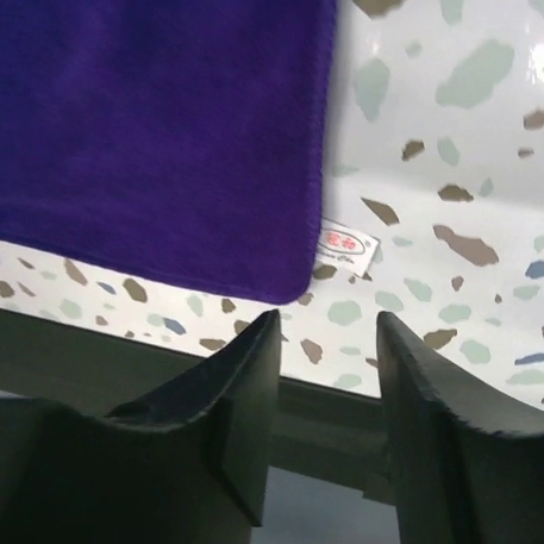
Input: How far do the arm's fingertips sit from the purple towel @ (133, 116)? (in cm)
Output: 12.6
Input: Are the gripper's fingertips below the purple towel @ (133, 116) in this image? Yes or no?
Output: Yes
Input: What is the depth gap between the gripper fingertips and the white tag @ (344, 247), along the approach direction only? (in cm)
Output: 6.3
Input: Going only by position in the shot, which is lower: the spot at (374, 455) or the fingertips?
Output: The spot at (374, 455)
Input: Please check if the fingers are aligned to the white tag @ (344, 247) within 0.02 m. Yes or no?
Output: No
